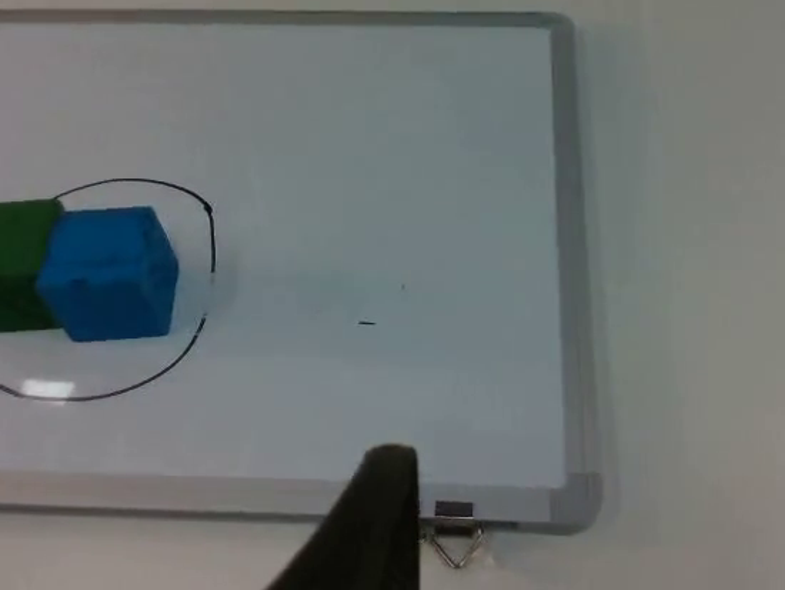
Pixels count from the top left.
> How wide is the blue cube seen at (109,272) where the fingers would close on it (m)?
0.074m.
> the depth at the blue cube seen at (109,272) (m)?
0.423m.
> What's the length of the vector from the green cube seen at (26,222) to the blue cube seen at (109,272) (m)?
0.065m.
